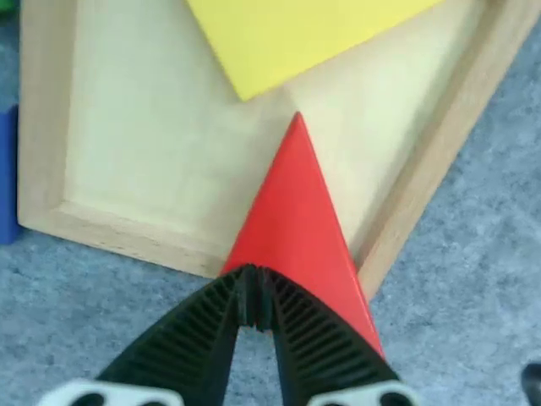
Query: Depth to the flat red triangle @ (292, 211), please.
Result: The camera is 113 mm from the flat red triangle @ (292, 211).
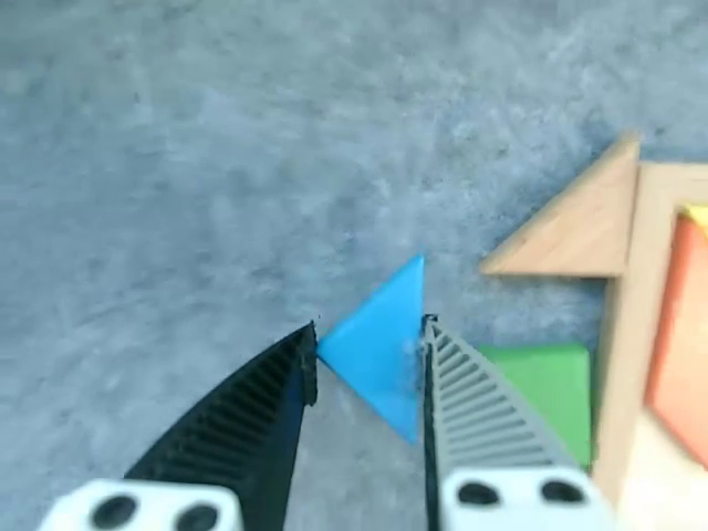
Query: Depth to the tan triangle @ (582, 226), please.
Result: The camera is 118 mm from the tan triangle @ (582, 226).
